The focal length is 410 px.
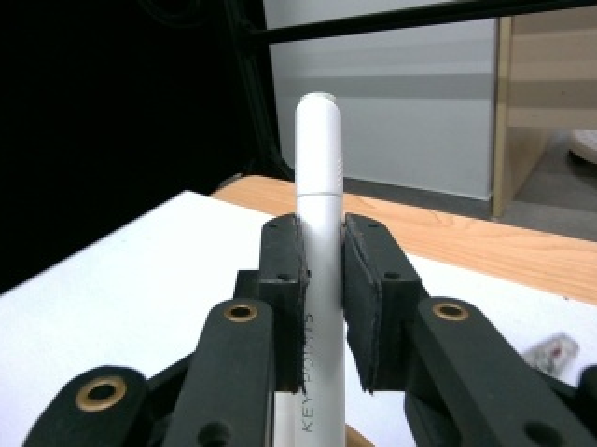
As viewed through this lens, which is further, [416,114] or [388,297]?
[416,114]

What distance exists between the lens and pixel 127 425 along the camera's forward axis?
5.1 cm

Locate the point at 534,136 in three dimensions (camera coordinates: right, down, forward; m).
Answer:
(0.852, -0.314, 1.488)

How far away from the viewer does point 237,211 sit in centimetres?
43.2

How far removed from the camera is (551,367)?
21.0 cm

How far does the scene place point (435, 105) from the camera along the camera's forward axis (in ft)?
4.226

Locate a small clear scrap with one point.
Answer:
(551,352)

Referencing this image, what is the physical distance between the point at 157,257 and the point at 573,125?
118.7 cm

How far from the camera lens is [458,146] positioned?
1.314m

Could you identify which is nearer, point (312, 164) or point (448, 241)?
point (312, 164)

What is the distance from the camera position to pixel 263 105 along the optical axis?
132.9cm

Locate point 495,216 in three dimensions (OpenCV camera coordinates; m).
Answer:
(0.655, -0.022, 1.371)

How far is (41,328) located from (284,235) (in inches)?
12.54

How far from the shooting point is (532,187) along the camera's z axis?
1491 millimetres

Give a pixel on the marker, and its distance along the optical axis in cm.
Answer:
[319,176], 10.2 cm

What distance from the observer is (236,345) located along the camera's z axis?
6.1 centimetres

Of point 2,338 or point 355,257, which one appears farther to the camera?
point 2,338

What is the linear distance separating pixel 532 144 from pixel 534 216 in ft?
1.017

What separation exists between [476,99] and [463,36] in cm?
18.3
